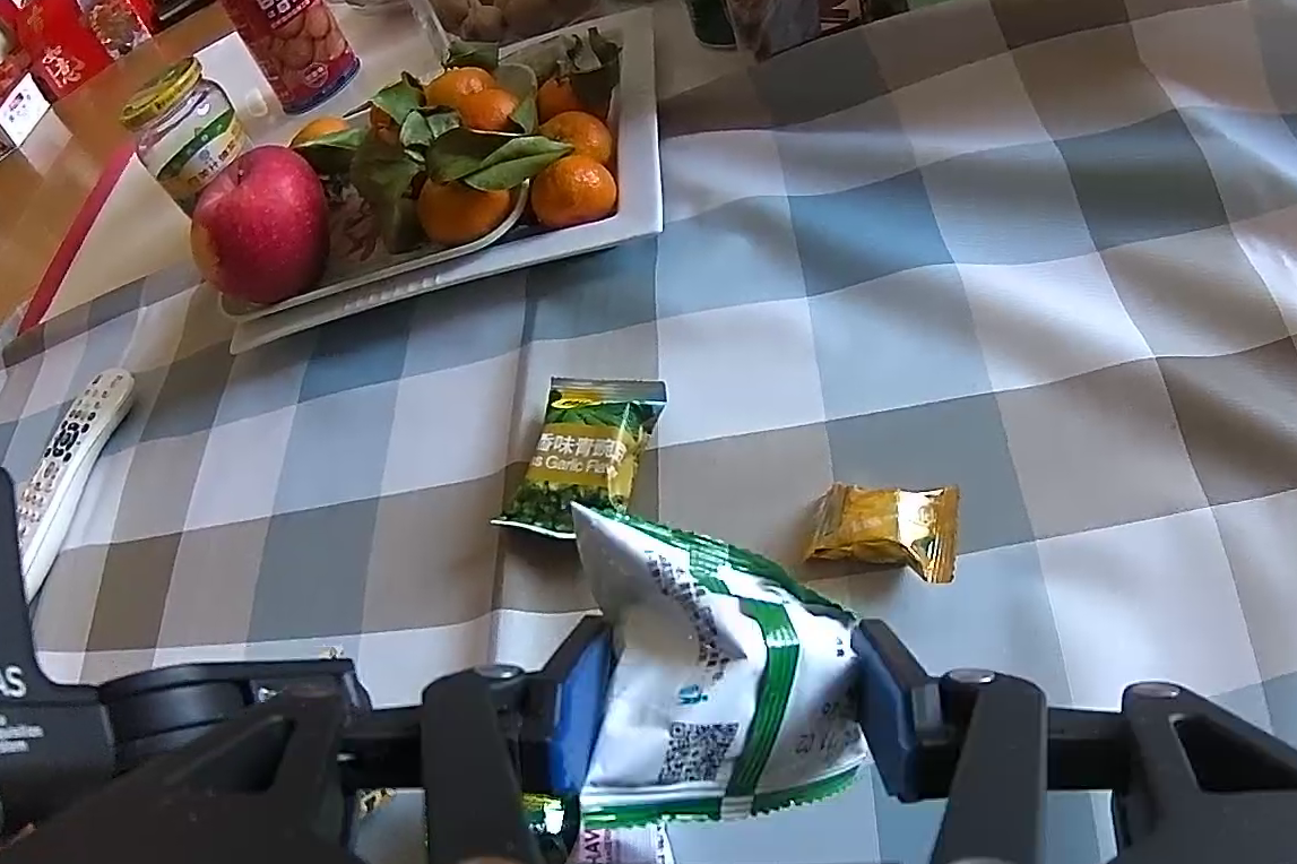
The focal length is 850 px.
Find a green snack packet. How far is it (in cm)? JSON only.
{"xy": [594, 426], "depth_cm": 30.2}
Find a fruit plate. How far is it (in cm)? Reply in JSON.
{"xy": [512, 248], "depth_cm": 37.0}
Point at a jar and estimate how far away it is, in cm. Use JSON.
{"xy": [186, 130], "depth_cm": 42.0}
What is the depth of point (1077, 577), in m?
0.25
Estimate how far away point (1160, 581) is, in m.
0.25
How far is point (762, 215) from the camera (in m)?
0.37
